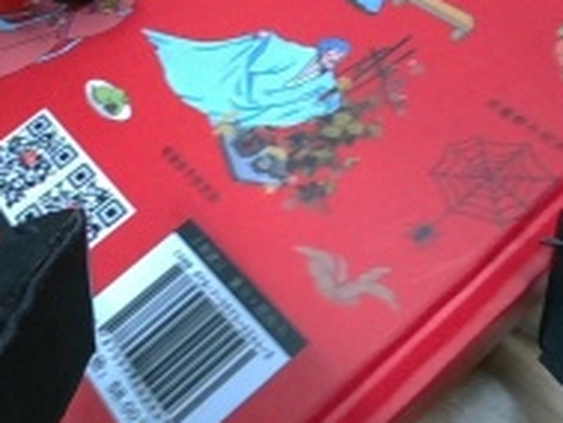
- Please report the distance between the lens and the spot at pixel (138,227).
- approx. 4.3 in
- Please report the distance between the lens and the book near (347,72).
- approx. 4.6 in
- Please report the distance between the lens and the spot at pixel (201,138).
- approx. 4.7 in
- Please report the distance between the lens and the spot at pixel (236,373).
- approx. 3.6 in
